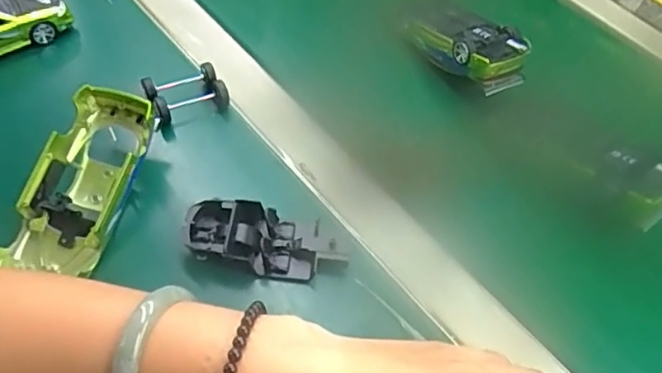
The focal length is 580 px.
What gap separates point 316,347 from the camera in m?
0.247

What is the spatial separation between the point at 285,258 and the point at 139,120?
0.443ft

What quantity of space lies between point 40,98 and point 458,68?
1.111 ft

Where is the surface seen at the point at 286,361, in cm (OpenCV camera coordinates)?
(-1.8, 7.2, 23.9)

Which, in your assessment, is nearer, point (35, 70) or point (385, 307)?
point (385, 307)

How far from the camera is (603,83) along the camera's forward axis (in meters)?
0.598

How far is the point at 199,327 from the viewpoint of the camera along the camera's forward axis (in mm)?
252

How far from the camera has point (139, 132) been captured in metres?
0.387

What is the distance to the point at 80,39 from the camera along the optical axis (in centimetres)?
47.6

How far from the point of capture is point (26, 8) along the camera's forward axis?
455 mm

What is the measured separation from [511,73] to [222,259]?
263mm

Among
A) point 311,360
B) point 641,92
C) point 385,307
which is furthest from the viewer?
point 641,92

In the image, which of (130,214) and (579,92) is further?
(579,92)

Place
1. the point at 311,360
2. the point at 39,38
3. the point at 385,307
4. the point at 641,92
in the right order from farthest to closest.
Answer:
the point at 641,92
the point at 39,38
the point at 385,307
the point at 311,360

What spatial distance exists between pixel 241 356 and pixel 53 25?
0.348 metres

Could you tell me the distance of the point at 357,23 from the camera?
29.11 inches

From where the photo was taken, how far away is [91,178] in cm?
38.2

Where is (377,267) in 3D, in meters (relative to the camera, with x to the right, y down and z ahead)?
(0.029, 0.051, 0.361)

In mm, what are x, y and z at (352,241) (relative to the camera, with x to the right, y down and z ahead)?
(14, 35, 365)

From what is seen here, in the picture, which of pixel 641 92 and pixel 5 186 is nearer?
pixel 5 186

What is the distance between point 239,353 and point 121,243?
0.628ft

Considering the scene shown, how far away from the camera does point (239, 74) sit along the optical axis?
0.473 meters

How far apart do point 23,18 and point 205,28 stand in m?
0.141
